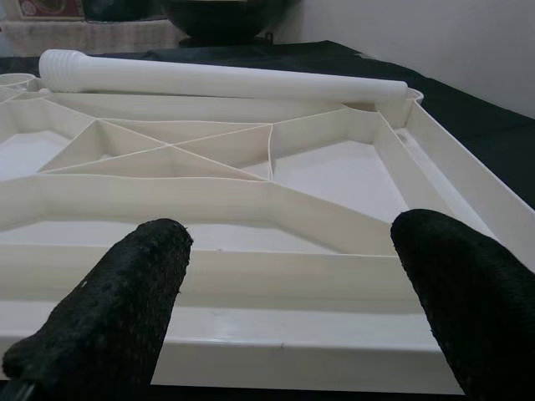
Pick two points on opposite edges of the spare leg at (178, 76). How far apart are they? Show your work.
Physical size ≈ 39.5 cm
Edge pixels: (39, 70), (407, 86)
Size in the image = √((407 − 39)² + (86 − 70)²) = 368 px
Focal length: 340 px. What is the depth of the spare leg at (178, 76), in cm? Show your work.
Depth = focal length × physical size ÷ size in the image = 340 × 39.5 ÷ 368 = 36.5 cm
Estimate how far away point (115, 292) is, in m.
0.062
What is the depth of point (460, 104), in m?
0.460
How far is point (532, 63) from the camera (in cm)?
43.9
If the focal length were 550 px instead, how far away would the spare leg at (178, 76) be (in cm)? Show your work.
Depth = focal length × physical size ÷ size in the image = 550 × 39.5 ÷ 368 = 59.0 cm
